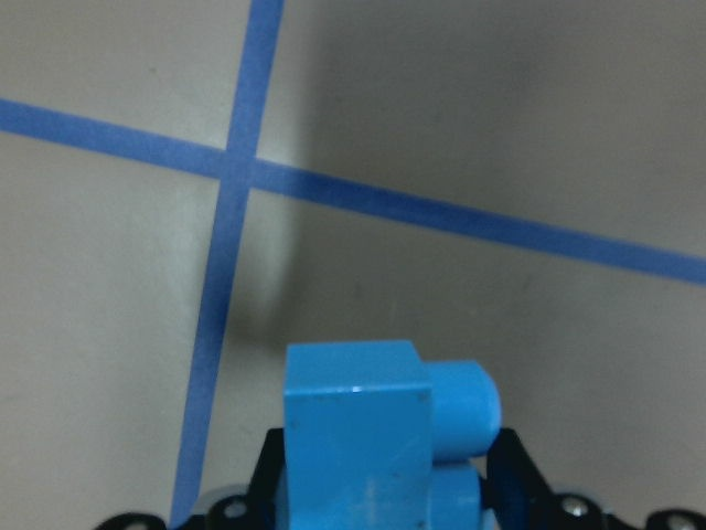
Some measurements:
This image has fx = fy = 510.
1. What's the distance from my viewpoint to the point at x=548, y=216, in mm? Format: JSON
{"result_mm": 186}
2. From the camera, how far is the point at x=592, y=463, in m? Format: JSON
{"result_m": 0.213}
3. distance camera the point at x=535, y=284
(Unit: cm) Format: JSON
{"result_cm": 19.2}
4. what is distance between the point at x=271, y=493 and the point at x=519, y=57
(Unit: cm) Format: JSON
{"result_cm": 15.3}
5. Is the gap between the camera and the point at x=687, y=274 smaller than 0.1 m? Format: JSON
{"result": false}
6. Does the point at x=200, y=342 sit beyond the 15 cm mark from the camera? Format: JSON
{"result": true}
